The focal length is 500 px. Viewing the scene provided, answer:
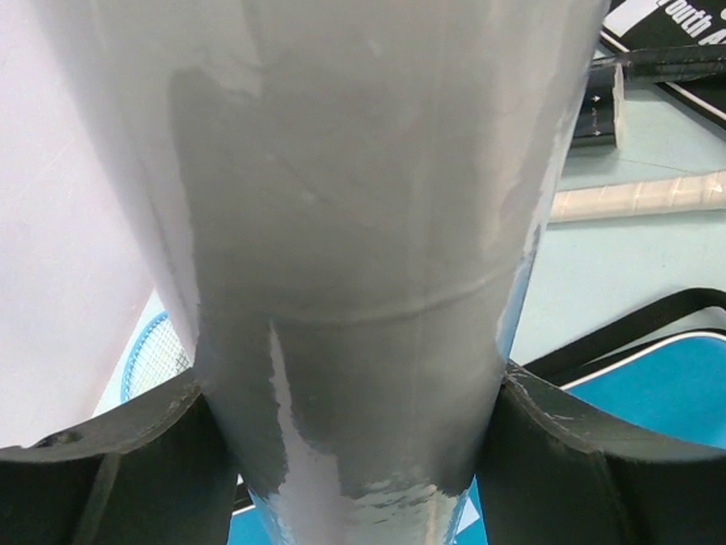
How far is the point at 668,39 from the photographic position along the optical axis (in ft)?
1.357

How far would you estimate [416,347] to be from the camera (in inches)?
2.92

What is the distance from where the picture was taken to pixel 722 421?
309 mm

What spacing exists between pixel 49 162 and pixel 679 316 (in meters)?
0.648

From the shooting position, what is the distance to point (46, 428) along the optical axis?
65.6 centimetres

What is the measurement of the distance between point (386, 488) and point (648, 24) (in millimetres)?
482

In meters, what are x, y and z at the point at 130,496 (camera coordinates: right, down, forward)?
(-0.032, 0.031, 0.067)

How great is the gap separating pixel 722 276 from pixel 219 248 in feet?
1.289

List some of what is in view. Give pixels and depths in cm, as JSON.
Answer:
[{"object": "tube", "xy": [362, 233], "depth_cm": 6.0}]

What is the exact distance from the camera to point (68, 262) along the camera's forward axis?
616 mm

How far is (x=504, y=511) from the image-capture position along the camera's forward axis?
10.3cm

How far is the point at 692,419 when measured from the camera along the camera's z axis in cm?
31.8

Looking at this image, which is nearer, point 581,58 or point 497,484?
point 581,58

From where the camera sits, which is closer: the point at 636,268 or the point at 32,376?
the point at 636,268

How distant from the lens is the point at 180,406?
9.0 centimetres

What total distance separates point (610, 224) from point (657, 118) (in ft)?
0.324

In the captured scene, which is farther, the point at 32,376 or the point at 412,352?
the point at 32,376

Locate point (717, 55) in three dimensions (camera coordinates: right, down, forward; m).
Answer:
(0.265, -0.162, 0.369)
